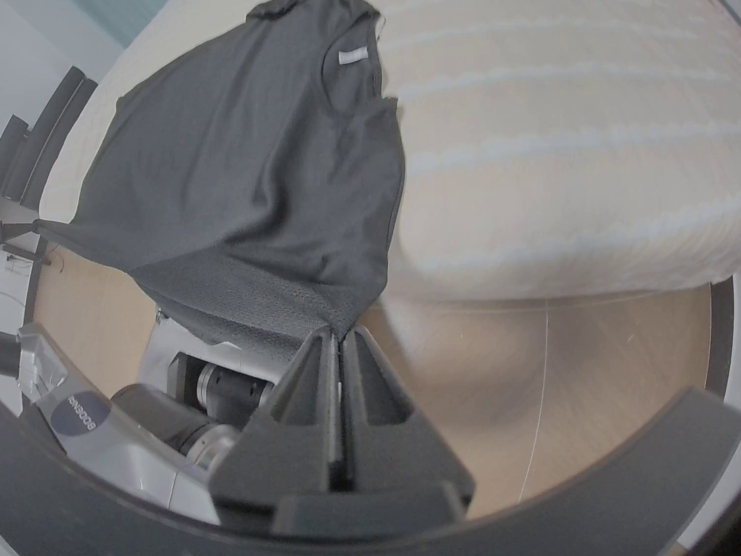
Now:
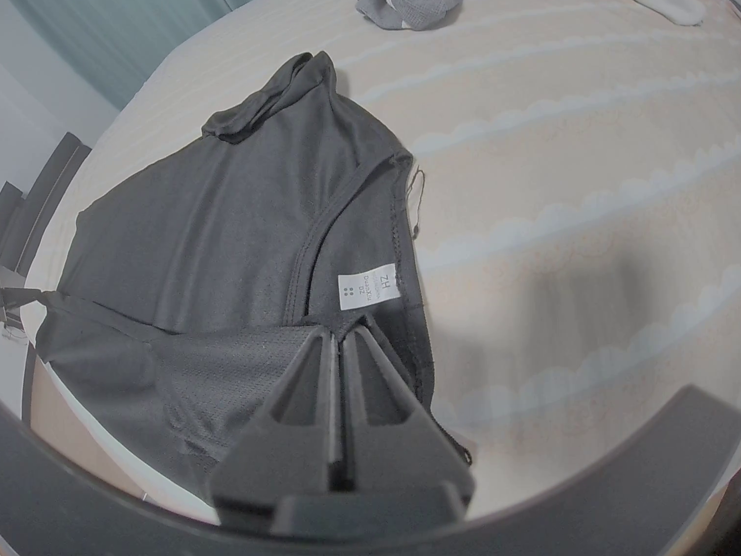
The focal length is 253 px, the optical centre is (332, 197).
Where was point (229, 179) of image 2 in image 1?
[271, 35]
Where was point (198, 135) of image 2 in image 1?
[240, 22]
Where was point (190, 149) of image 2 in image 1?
[236, 29]
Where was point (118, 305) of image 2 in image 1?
[179, 119]
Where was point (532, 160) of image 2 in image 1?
[442, 12]
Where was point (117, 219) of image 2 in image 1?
[171, 81]
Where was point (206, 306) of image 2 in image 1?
[258, 86]
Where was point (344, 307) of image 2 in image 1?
[340, 63]
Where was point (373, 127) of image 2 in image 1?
[361, 1]
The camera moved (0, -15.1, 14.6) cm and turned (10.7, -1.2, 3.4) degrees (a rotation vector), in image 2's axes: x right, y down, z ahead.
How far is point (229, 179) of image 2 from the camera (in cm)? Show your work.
In image 1: (271, 35)
Lens distortion: too large to triangulate
Depth by eye ≈ 22.6 cm
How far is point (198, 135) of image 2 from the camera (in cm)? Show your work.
In image 1: (240, 22)
Lens distortion: too large to triangulate
Depth by eye ≈ 31.0 cm
